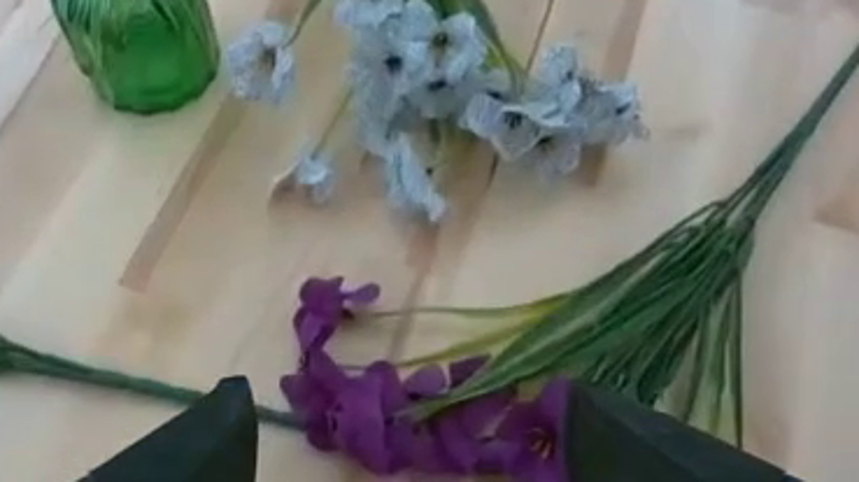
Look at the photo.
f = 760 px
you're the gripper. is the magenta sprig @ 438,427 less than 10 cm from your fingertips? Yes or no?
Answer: No.
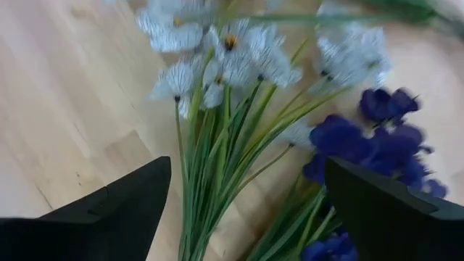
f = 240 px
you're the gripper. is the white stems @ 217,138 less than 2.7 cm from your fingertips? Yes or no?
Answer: No.
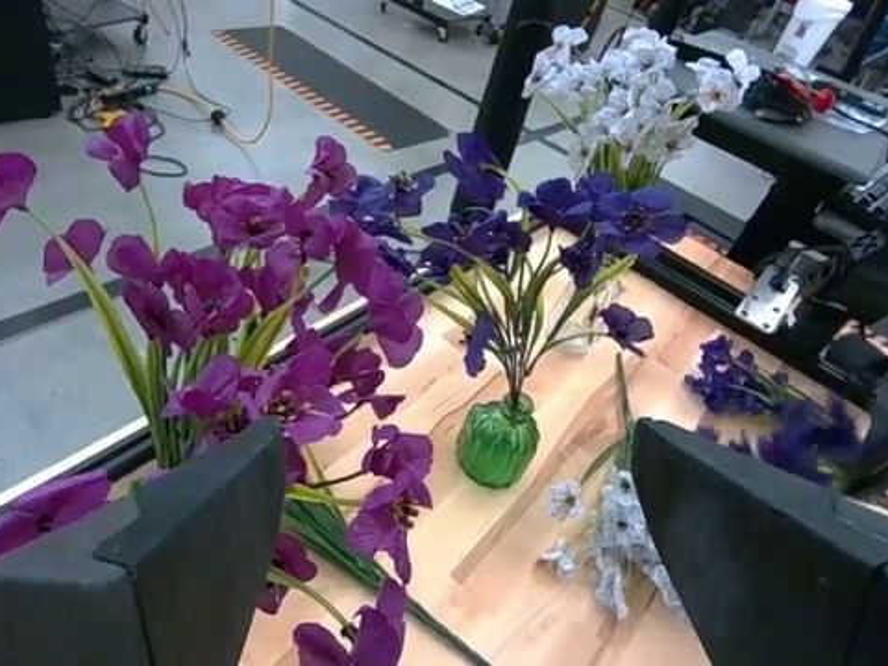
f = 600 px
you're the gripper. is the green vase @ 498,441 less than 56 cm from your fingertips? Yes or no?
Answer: Yes.
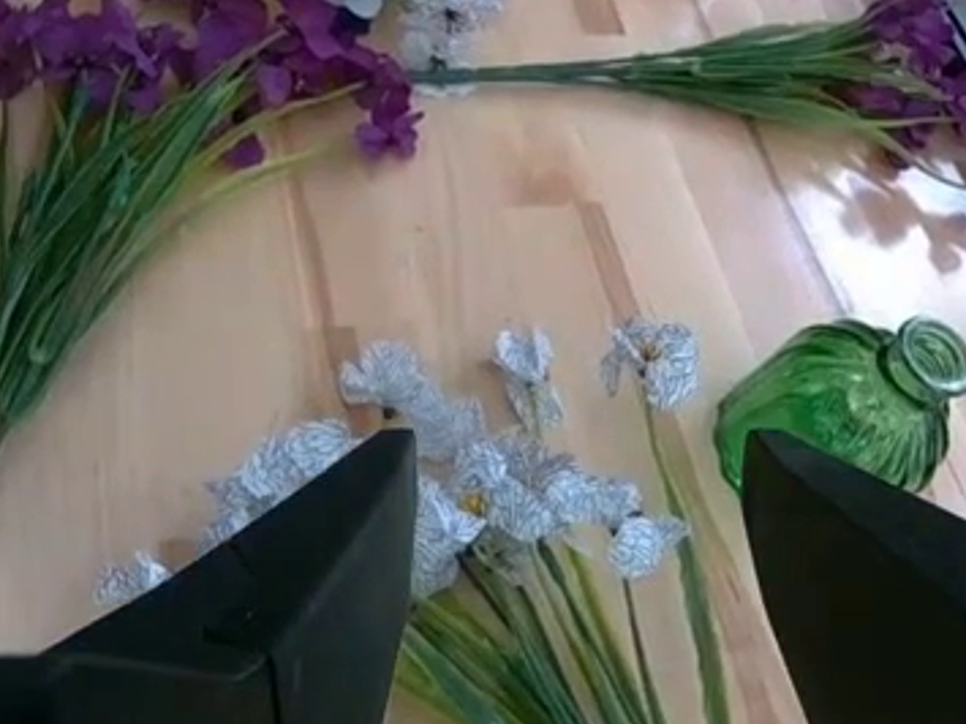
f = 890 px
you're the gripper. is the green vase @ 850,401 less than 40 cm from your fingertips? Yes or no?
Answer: Yes.
